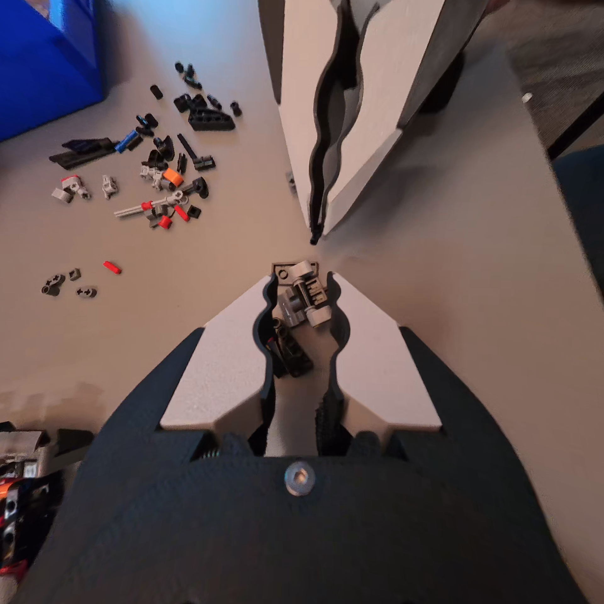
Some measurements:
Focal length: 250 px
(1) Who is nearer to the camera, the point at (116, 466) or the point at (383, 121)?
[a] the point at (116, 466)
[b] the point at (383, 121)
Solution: [a] the point at (116, 466)
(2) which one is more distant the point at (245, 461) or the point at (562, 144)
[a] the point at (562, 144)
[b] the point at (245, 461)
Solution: [a] the point at (562, 144)
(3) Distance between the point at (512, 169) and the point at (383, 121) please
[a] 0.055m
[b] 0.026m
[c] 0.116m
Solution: [c] 0.116m
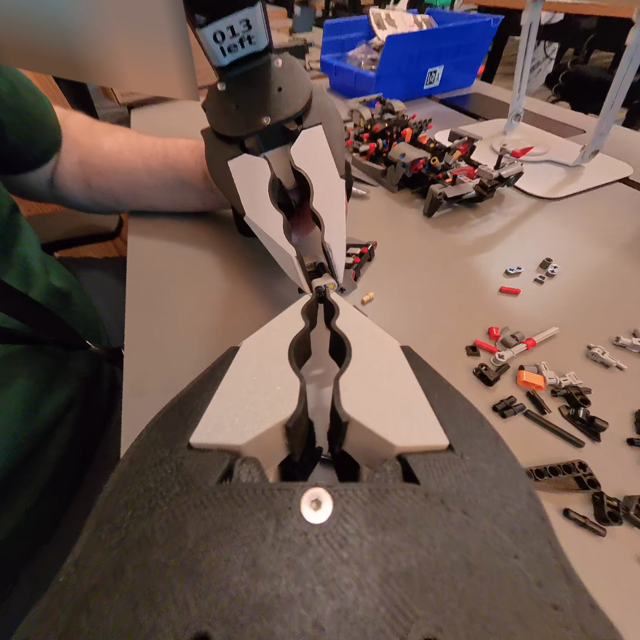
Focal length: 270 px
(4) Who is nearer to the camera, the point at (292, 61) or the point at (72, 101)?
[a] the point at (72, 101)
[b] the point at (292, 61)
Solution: [b] the point at (292, 61)
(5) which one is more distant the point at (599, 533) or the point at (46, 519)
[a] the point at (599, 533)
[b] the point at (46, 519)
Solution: [b] the point at (46, 519)
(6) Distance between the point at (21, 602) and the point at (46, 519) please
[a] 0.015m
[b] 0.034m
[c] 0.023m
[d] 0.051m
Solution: [d] 0.051m
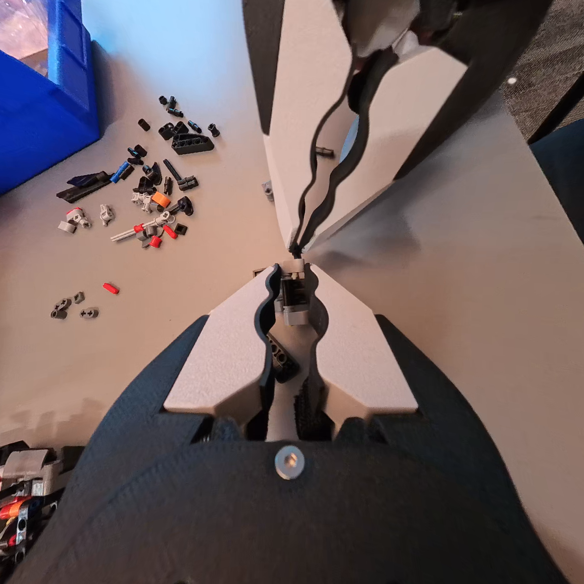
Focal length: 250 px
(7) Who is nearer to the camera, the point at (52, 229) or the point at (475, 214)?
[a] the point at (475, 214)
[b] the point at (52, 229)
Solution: [a] the point at (475, 214)
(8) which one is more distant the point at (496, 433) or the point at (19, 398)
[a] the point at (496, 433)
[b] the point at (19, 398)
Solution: [b] the point at (19, 398)
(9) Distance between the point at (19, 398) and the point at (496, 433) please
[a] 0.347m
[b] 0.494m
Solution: [a] 0.347m
